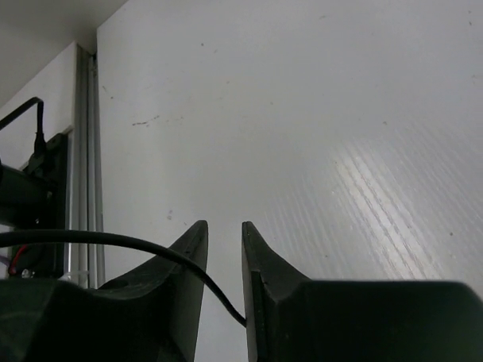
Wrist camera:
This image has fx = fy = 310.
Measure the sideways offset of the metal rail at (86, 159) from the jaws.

17.8 cm to the left

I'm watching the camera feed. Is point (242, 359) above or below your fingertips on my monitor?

below

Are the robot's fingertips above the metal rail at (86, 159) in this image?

no

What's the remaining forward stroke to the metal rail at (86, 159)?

about 18.9 cm

